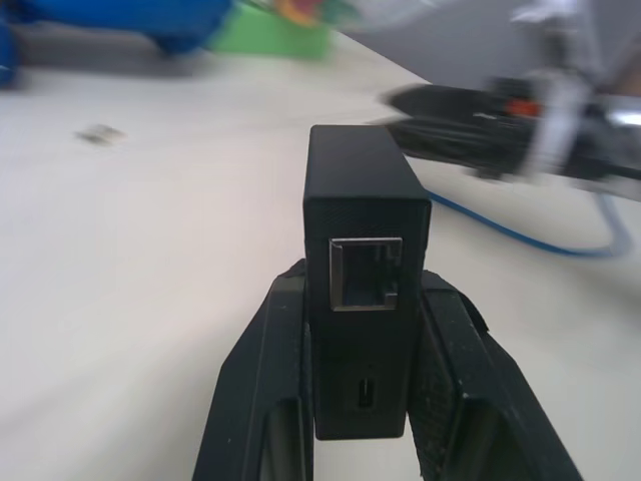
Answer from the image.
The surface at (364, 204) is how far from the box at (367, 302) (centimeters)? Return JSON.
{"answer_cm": 1.8}

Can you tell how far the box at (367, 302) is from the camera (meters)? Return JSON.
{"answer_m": 0.070}

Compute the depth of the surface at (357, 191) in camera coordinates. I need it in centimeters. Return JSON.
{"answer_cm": 6.6}

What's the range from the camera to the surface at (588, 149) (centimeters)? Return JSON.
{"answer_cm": 21.6}

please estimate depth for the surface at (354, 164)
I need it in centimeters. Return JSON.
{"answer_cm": 7.7}

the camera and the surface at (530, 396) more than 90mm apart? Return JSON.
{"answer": false}

